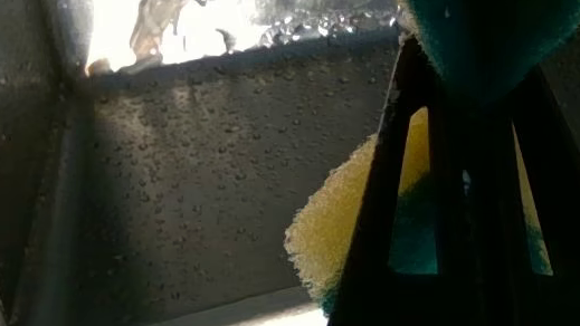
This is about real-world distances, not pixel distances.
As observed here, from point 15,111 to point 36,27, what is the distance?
0.263 ft

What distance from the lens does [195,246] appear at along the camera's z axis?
34.3 centimetres

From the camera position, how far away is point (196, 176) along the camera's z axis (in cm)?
38.5

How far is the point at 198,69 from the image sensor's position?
46.7 cm

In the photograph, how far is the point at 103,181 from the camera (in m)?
0.389

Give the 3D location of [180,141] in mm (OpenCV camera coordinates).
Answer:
(-60, -13, 411)

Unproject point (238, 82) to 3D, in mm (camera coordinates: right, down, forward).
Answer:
(-32, -51, 459)

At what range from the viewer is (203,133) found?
1.364 feet

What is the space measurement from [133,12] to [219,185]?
13.3 cm

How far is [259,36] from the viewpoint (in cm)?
46.7

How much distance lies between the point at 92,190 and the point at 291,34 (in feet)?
0.536

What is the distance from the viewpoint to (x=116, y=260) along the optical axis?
1.113 ft

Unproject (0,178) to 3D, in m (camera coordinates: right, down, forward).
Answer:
(-0.113, 0.005, 0.306)

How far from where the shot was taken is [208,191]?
1.228 ft

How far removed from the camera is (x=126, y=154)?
15.97 inches
